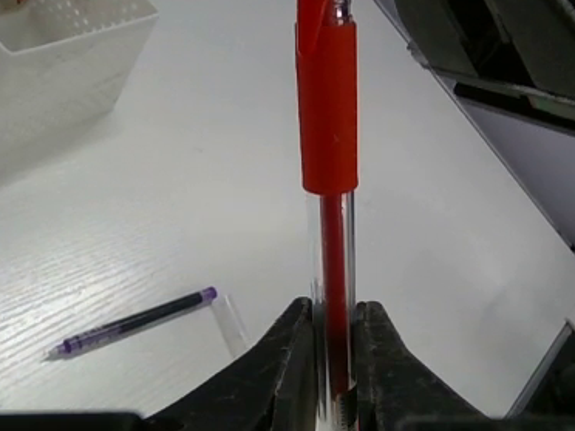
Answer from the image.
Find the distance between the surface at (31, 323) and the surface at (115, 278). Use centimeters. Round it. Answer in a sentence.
Measured point to point, the surface at (31, 323) and the surface at (115, 278) are 6 centimeters apart.
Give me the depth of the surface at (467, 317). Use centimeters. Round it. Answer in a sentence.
Along the camera's viewing axis, the surface at (467, 317) is 58 centimeters out.
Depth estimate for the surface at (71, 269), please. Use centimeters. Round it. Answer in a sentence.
Measured from the camera, the surface at (71, 269) is 40 centimeters away.
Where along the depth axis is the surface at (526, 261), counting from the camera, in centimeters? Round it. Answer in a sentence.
Measured from the camera, the surface at (526, 261) is 69 centimeters away.
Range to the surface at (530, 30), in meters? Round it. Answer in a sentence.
The z-distance from the camera to the surface at (530, 30) is 0.11 meters.
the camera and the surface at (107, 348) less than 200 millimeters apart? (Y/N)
N
